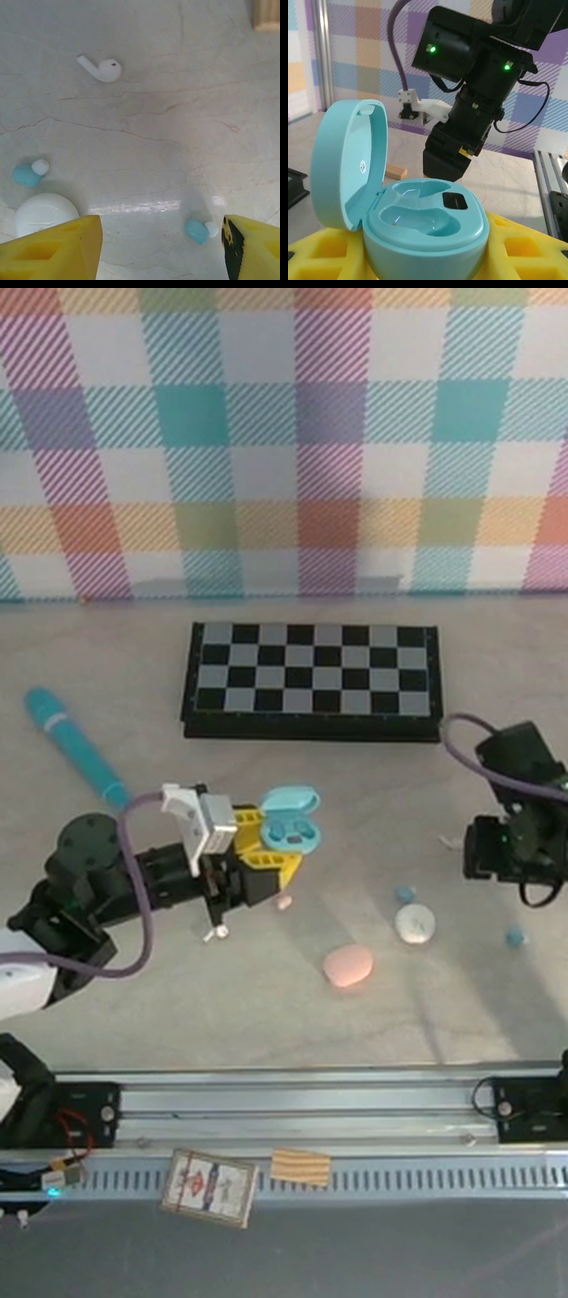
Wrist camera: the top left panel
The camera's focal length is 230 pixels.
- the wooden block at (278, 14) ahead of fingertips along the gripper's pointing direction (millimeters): 102
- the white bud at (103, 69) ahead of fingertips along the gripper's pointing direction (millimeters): 102
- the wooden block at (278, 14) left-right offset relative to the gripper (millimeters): right 77
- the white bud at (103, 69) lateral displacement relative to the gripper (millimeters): left 41
